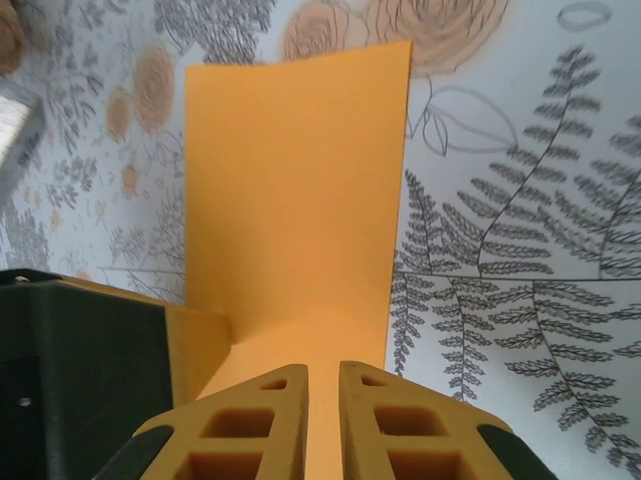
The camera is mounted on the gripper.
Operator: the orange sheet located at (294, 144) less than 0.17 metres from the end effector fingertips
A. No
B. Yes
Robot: B
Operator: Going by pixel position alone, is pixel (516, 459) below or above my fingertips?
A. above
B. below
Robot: B
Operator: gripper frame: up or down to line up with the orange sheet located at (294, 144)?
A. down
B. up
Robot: B
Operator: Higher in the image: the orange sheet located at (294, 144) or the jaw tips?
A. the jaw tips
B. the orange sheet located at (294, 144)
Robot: B
